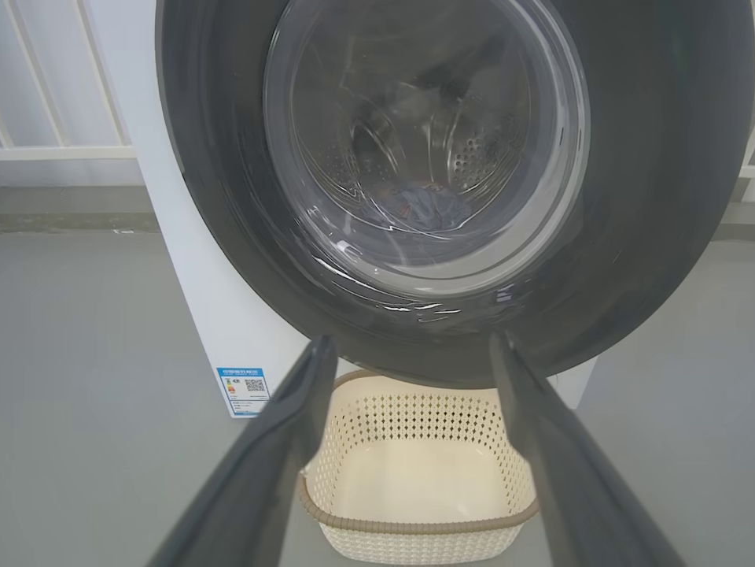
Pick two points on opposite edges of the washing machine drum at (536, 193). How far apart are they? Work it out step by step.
True size ~ 46.2 cm
Endpoints: (191, 193), (729, 193)
Size in pixels = 729 - 191 = 538 px
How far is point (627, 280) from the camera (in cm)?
31.7
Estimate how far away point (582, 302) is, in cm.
34.2
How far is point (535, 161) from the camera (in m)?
0.421
